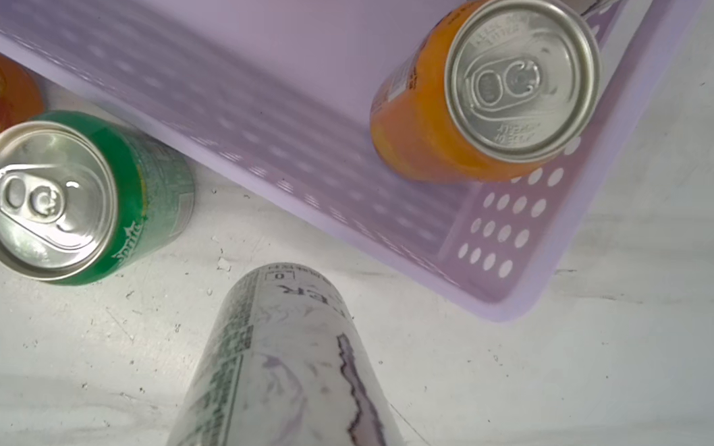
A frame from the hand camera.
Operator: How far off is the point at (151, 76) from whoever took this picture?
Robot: 25.6 cm
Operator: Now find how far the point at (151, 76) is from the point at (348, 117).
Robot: 12.0 cm
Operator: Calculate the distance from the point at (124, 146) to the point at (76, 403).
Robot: 18.7 cm
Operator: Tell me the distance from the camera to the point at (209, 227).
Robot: 26.8 cm
